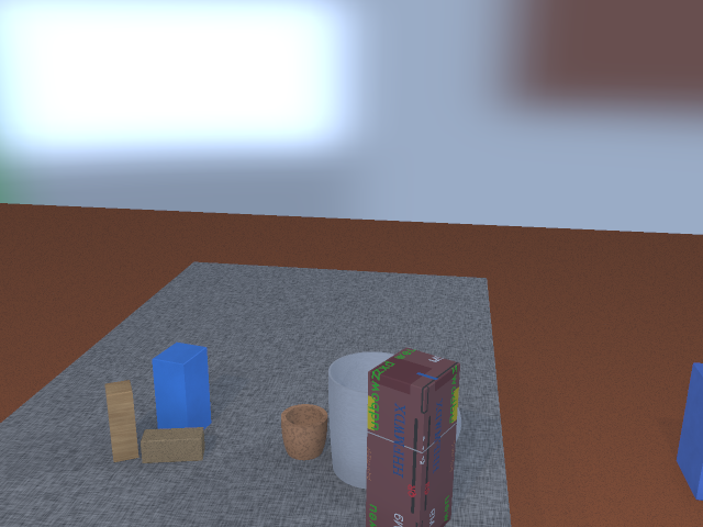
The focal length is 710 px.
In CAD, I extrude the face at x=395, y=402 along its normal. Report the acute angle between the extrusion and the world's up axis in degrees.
90
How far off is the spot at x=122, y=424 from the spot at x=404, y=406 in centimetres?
29.7
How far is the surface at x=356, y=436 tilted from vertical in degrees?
2
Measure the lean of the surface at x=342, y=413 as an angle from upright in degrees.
1
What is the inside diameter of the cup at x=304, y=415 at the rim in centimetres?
3.6
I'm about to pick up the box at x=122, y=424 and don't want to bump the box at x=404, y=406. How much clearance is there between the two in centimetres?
24.3
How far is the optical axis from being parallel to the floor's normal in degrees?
72
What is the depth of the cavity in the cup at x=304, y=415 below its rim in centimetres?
3.5
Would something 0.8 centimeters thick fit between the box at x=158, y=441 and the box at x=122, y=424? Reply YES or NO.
NO
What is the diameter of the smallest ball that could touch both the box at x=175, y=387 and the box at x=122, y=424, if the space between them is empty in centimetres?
2.3
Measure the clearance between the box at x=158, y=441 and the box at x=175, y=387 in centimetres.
0.8
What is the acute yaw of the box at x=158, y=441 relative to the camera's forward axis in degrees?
84
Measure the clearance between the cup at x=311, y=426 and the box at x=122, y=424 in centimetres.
13.9
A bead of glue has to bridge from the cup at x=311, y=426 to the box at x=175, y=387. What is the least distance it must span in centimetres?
9.0
